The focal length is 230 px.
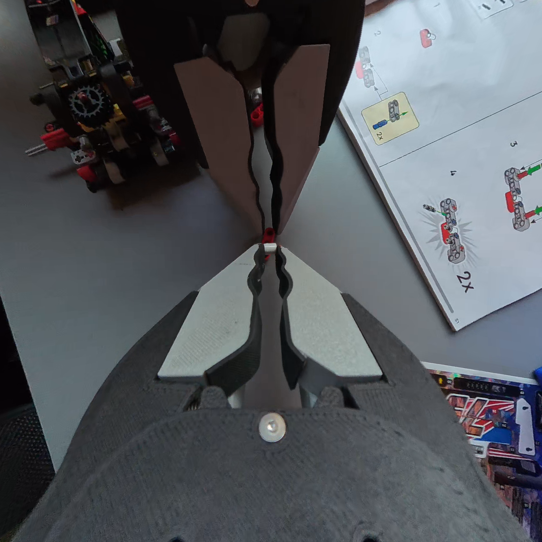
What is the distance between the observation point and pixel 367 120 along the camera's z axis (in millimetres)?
181

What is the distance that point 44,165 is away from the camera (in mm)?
178

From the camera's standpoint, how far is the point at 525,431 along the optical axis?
0.532 ft

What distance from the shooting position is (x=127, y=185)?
0.581 ft

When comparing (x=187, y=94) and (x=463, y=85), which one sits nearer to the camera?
(x=187, y=94)

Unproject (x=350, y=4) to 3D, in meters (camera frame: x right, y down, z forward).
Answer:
(0.030, -0.101, 0.086)

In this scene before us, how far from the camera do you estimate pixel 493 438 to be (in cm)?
16.2

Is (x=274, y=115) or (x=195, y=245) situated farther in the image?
(x=195, y=245)

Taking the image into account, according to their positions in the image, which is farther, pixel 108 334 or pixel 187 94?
pixel 108 334

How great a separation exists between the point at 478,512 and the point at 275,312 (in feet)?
0.441

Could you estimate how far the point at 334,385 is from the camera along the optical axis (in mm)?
63

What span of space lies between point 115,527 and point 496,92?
0.313 m

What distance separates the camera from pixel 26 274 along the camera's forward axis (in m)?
0.170

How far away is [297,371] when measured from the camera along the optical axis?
72 millimetres

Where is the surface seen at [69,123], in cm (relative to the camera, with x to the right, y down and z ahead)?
(-11.8, -8.6, 13.3)

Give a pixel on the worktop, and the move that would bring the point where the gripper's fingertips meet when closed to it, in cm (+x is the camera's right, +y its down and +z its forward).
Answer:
(146, 249), offset (-9.4, -0.2, 2.1)

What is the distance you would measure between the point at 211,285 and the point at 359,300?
0.389 ft

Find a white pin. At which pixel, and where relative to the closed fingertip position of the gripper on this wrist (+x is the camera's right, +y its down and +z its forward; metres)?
(269, 249), offset (0.000, 0.001, -0.013)

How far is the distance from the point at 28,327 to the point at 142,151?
0.154 metres
